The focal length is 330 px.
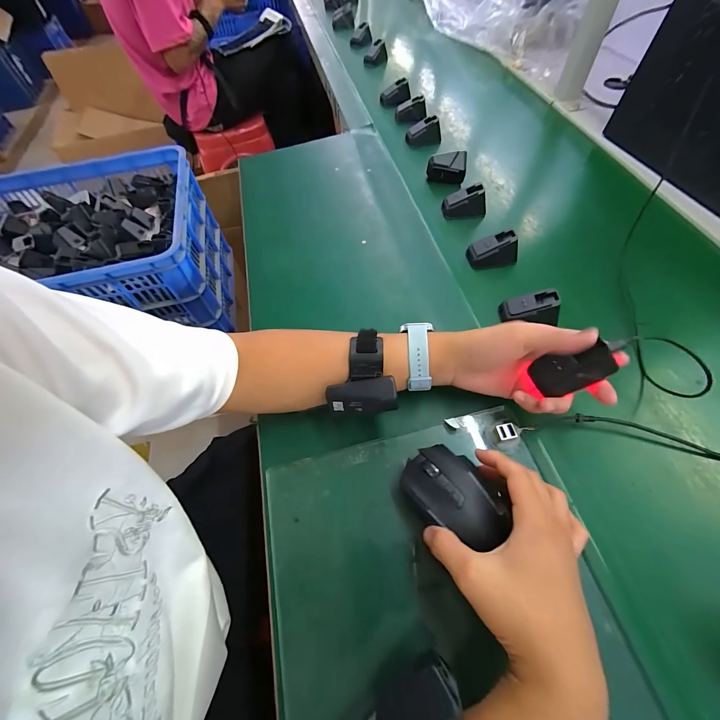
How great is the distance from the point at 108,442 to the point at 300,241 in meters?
0.417

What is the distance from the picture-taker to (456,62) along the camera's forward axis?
1020 mm

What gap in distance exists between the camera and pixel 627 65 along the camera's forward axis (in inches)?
28.32

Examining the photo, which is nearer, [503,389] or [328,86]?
[503,389]

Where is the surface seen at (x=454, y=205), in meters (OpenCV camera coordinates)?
(0.153, -0.251, 0.529)

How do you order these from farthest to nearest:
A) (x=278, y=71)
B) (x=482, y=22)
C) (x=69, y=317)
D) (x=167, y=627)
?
(x=278, y=71), (x=482, y=22), (x=167, y=627), (x=69, y=317)

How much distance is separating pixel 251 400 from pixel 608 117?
85.8 centimetres

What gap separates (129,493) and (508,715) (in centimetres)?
30.2

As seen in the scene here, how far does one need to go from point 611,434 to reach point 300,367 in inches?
13.60

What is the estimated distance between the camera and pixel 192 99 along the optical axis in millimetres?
1155

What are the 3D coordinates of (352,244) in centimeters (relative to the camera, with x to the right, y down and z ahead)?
(-1.3, -18.7, 52.6)

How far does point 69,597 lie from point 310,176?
0.684 meters

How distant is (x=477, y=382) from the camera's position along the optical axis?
0.342 meters

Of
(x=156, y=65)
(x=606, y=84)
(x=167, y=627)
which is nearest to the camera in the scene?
(x=167, y=627)

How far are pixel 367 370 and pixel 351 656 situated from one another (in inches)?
9.35

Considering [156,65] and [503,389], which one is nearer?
[503,389]

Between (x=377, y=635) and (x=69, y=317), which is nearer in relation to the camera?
(x=69, y=317)

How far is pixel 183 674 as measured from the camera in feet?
0.985

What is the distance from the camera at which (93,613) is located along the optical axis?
9.65 inches

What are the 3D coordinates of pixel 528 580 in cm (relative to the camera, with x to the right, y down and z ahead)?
(11.1, 14.5, 21.4)

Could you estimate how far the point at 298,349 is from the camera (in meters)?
0.342

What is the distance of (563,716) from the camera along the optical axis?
17.8cm

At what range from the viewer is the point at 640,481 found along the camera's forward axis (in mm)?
332
